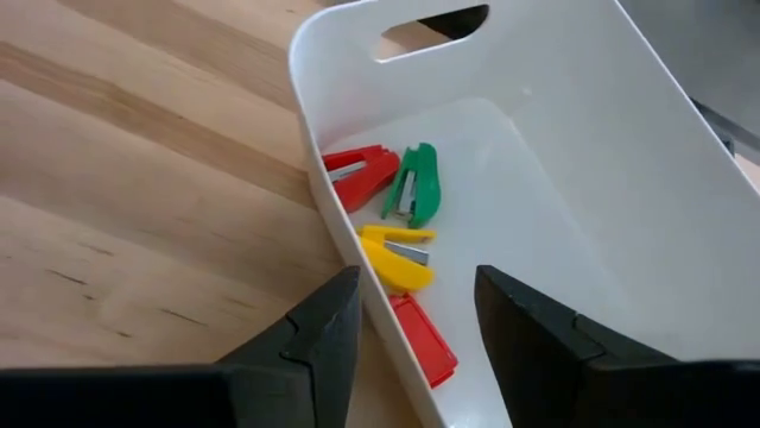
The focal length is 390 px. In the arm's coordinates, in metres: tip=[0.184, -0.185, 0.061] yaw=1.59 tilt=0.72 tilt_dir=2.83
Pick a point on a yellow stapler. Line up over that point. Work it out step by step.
Yellow stapler: at (399, 260)
Spot straight below the gripper: (364, 303)
Gap right in the image ≈ 0.010 m
Gap up in the image ≈ 0.017 m
Image right, in the arm's axes = (cos(yaw), sin(yaw)) = (cos(1.59), sin(1.59)) = (-0.019, 1.000)
Image up, in the arm's axes = (-sin(yaw), cos(yaw)) = (-1.000, -0.019)
Move = gap right · image right + gap up · image up = 0.010 · (-0.019, 1.000) + 0.017 · (-1.000, -0.019) = (-0.017, 0.010) m
Target = tip + move = (0.184, -0.185) + (-0.017, 0.010) = (0.167, -0.175) m
Distance to move = √((-0.017)² + 0.010²) = 0.01972 m
Lined up to begin with (within 0.02 m)? 0.01972 < 0.02, so yes
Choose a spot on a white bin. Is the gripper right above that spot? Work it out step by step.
White bin: at (600, 201)
Spot straight below the gripper: (364, 303)
Gap right in the image ≈ 0.116 m
Gap up in the image ≈ 0.052 m
Image right, in the arm's axes = (cos(yaw), sin(yaw)) = (cos(1.59), sin(1.59)) = (-0.019, 1.000)
Image up, in the arm's axes = (-sin(yaw), cos(yaw)) = (-1.000, -0.019)
Move = gap right · image right + gap up · image up = 0.116 · (-0.019, 1.000) + 0.052 · (-1.000, -0.019) = (-0.054, 0.115) m
Target = tip + move = (0.184, -0.185) + (-0.054, 0.115) = (0.130, -0.070) m
Distance to move = √((-0.054)² + 0.115²) = 0.127 m
Lined up (within 0.02 m)? 0.127 ≥ 0.02, so no
